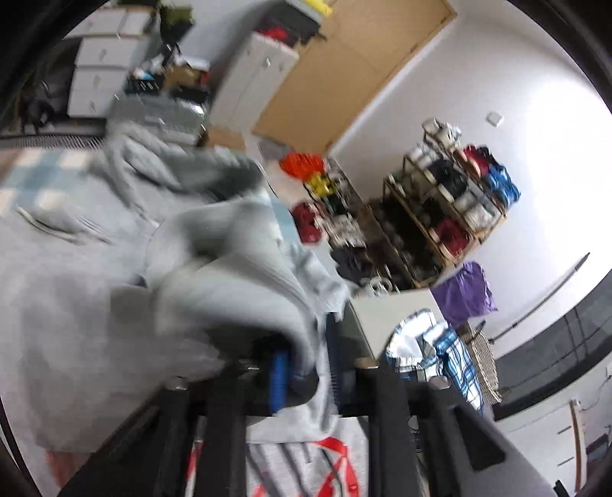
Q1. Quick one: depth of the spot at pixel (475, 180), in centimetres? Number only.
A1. 92.8

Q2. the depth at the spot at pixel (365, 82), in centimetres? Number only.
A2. 144.3

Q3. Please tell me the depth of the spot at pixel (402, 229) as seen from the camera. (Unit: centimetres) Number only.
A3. 132.0

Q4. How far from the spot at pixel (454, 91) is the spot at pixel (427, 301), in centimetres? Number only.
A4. 178.9

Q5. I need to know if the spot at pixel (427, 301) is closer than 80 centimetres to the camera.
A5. Yes

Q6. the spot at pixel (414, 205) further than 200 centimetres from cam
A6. No

